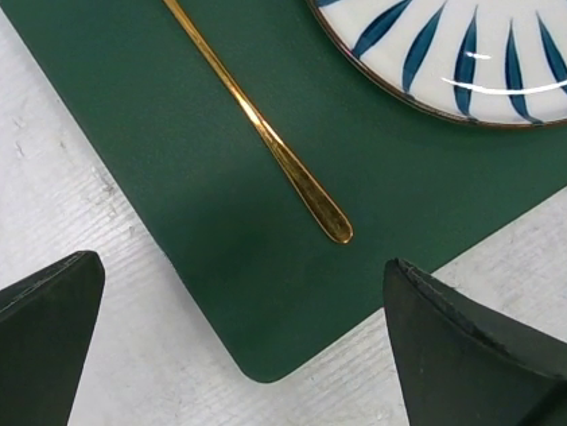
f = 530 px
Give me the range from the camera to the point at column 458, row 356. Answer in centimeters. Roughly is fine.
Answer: It's 9 cm away.
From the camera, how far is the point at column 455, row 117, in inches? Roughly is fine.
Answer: Roughly 9 in from the viewpoint.
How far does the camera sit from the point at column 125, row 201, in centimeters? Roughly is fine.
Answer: The depth is 24 cm.
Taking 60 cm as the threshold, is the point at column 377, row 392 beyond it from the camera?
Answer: Nope.
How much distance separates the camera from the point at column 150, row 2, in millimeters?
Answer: The point at column 150, row 2 sits about 237 mm away.
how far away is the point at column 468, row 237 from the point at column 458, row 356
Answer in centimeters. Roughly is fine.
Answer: Roughly 17 cm in a straight line.
